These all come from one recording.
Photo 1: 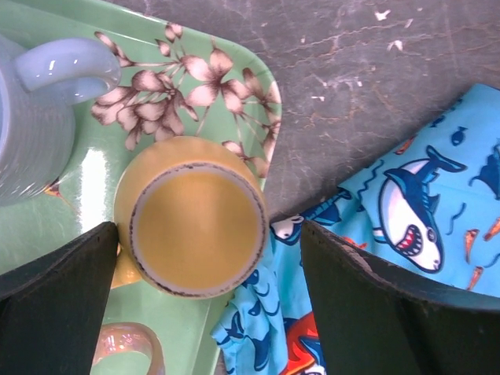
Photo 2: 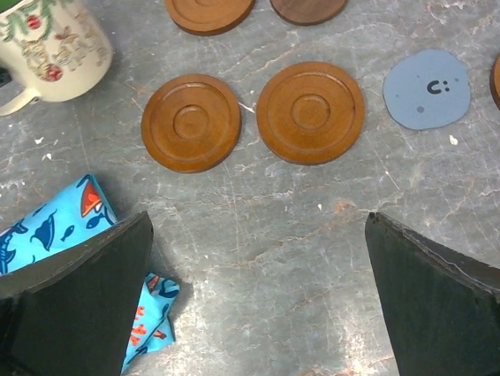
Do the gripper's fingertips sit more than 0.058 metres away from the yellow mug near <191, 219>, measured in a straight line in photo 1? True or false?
false
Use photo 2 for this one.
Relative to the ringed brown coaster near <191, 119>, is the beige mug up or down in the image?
up
